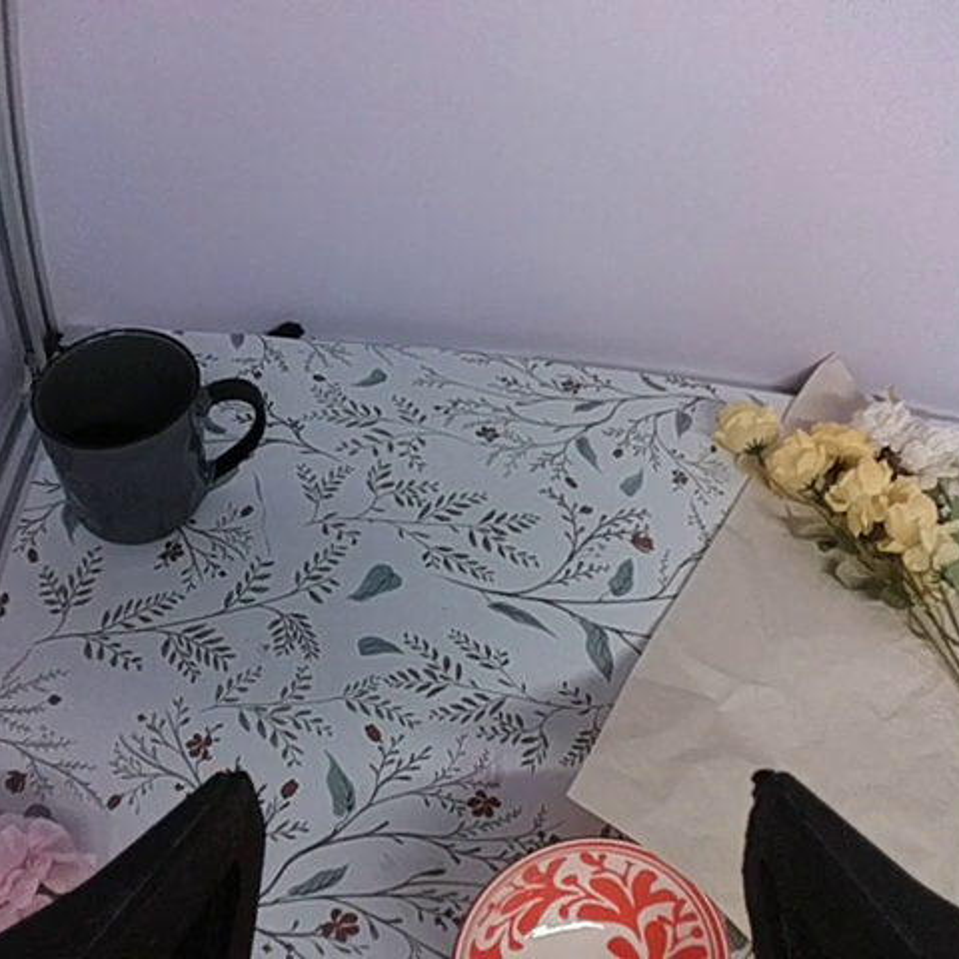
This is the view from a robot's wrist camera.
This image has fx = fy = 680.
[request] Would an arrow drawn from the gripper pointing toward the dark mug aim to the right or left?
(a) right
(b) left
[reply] (b)
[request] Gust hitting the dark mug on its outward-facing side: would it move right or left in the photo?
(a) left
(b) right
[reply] (b)
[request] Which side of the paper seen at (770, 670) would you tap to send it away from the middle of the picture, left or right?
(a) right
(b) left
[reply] (b)
